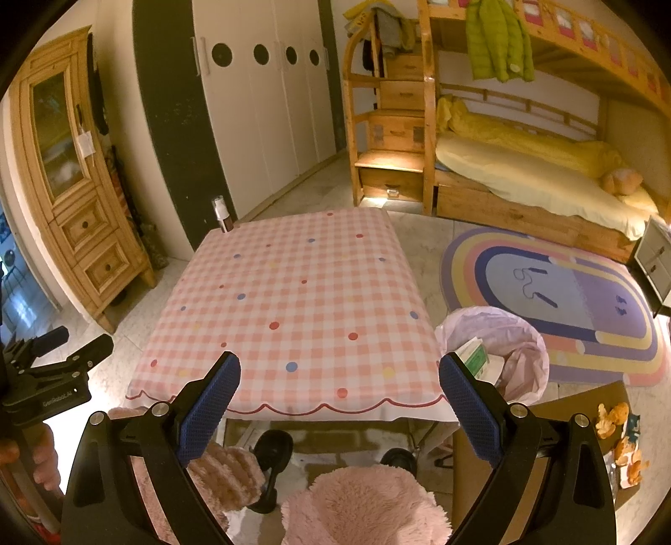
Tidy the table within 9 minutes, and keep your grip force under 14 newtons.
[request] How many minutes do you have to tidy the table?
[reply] 9 minutes
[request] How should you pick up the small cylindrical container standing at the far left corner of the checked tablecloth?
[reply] I should grip it gently around its sides and keep it upright as I lift it away from the edge.
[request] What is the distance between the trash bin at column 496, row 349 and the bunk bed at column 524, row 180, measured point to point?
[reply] Roughly 100.7 centimetres.
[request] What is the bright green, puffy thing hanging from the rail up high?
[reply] It looks like a padded jacket.
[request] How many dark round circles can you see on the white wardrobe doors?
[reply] Four
